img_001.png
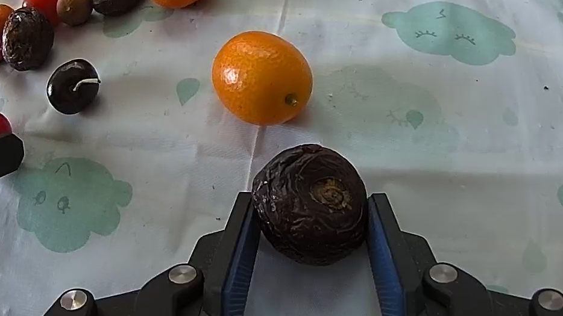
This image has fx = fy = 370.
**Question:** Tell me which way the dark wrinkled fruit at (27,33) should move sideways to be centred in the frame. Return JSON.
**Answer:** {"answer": "right"}

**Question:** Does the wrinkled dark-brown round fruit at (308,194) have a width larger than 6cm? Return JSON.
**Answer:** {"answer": false}

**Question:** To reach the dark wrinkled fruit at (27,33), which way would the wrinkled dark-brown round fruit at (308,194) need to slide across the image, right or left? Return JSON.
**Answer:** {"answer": "left"}

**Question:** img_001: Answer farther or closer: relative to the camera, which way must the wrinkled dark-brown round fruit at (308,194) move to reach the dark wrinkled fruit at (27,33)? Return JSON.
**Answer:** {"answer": "farther"}

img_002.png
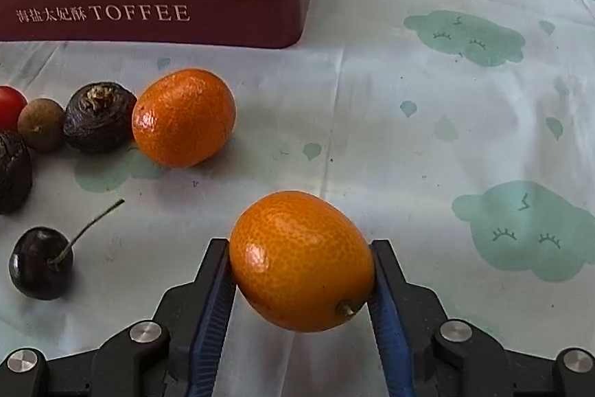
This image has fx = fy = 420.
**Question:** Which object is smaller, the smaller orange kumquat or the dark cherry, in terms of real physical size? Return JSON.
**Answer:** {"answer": "dark cherry"}

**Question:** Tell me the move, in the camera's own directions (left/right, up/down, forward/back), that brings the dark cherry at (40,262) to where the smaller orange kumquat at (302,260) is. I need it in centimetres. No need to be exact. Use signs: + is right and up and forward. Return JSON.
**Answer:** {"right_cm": 9, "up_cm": 1, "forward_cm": -3}

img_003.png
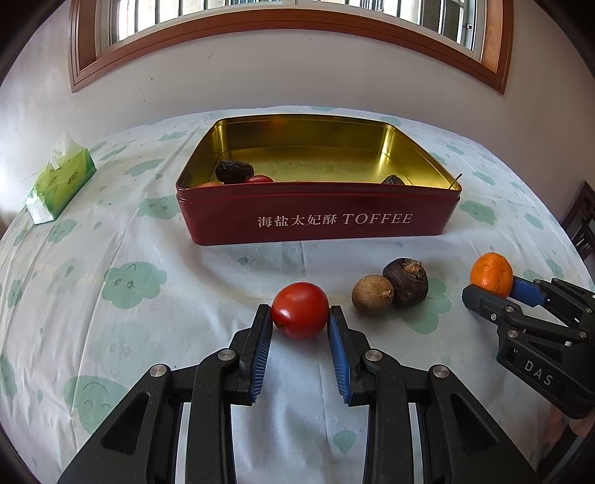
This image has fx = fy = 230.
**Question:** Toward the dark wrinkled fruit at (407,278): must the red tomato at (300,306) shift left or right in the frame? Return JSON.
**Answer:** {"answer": "right"}

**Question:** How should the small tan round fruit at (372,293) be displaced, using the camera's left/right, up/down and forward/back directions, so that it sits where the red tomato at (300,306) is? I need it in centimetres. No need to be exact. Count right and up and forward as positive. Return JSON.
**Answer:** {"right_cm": -4, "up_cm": 0, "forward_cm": -2}

